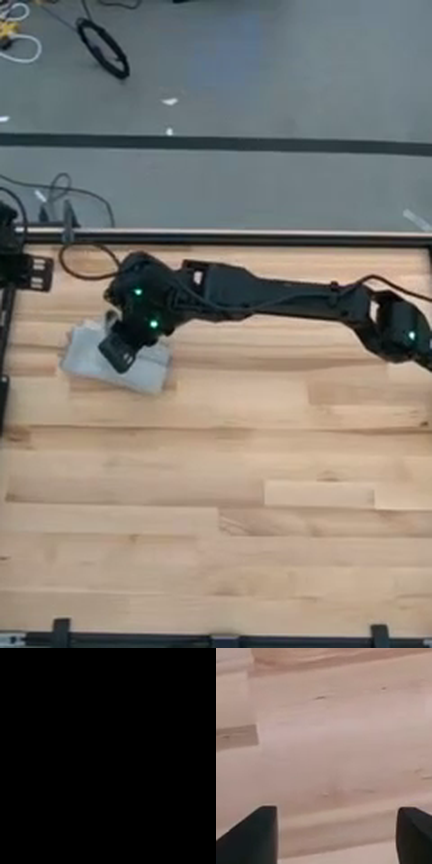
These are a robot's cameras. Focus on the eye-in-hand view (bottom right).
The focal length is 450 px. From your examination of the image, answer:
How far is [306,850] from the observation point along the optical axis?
267 millimetres

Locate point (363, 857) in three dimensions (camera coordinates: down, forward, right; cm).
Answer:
(6.0, 27.0, 2.3)

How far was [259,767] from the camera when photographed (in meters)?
0.271

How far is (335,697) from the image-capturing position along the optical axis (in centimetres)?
28.2

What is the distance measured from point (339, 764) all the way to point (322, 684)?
0.051 m

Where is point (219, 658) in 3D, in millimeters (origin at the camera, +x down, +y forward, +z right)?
(-61, 278, -65)

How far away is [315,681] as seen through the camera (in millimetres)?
283

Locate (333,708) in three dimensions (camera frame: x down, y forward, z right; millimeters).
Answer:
(-29, 281, 6)

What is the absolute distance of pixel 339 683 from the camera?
284 millimetres

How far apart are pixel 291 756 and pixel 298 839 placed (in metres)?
0.050

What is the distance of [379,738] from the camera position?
0.924 feet

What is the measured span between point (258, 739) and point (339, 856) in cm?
8.5

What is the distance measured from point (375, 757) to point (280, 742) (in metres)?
0.059

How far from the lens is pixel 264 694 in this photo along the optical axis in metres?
0.277

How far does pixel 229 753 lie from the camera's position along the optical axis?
0.270 meters

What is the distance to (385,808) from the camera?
27.6 cm

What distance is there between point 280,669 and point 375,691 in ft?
0.200
